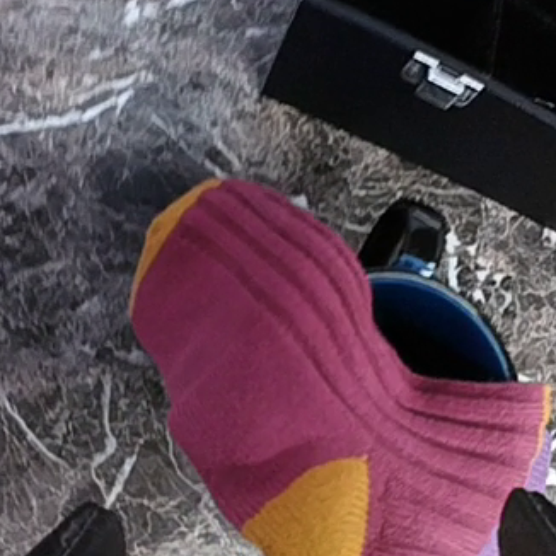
Which vertical direction in the image is the sock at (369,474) from the black case at (521,19)? Choose up or down.
(1) up
(2) down
Answer: 2
When the black case at (521,19) is moved to the sock, does it go right or left in the photo?
(1) right
(2) left
Answer: 2
Would the fingertips stop short of the sock with the gripper advancing 2.1 cm?
(1) Yes
(2) No
Answer: 1
Is the black case at (521,19) farther from the camera than the sock? Choose farther if so, closer if not.
(1) farther
(2) closer
Answer: 1
